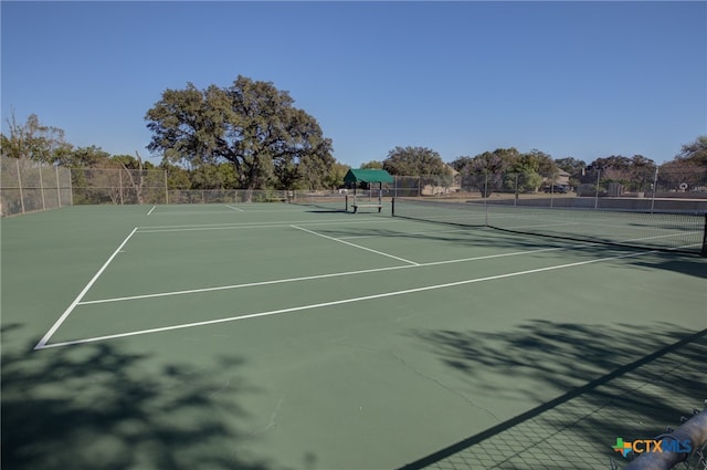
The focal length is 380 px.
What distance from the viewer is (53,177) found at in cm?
2683

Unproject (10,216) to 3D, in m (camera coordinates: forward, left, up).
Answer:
(19.94, 17.85, 0.98)

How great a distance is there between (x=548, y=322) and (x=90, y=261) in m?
10.1

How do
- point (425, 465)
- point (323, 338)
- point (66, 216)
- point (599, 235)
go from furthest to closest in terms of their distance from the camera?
1. point (66, 216)
2. point (599, 235)
3. point (323, 338)
4. point (425, 465)

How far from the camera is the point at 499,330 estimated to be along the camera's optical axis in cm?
507

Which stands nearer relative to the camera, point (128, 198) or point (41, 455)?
point (41, 455)

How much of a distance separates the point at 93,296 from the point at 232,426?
486cm

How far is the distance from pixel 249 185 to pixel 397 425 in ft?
146

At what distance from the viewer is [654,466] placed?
4.60 feet

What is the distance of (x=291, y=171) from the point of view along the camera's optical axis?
4506cm

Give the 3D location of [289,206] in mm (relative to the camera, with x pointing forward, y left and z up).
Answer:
(34344, 5695, 2575)

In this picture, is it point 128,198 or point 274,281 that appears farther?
point 128,198

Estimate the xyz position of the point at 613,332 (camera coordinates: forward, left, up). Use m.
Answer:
(5.03, -3.42, -1.28)

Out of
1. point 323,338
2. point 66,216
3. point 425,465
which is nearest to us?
point 425,465

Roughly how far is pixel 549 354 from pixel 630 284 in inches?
175

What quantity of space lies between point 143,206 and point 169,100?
1415 cm

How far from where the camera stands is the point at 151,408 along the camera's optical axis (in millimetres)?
3266

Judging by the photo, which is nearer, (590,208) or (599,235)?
(599,235)

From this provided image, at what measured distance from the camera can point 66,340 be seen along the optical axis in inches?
184

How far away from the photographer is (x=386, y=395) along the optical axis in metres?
3.51

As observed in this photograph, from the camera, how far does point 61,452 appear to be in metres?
2.75

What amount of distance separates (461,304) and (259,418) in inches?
154

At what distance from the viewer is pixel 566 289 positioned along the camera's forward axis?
280 inches
